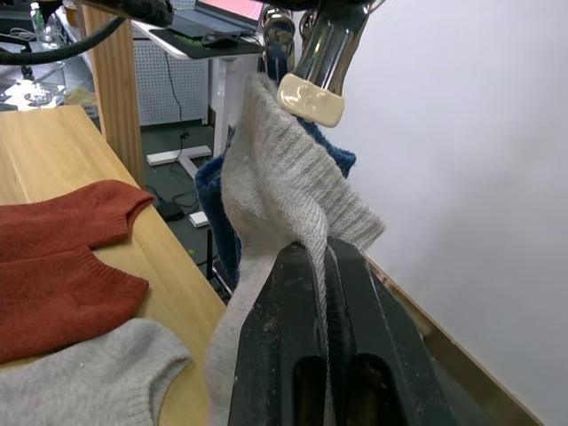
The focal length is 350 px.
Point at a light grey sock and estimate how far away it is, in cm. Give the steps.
Position in the image: (111, 379)
Opposite edges: (7, 372), (178, 372)
Apparent size = 178 − 7 = 171 px
True size ≈ 11.1 cm
Depth = focal length × true size ÷ apparent size = 350 × 11.1 ÷ 171 = 22.7 cm
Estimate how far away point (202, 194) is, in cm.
19.1
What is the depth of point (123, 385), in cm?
23.3
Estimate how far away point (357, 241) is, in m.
0.104
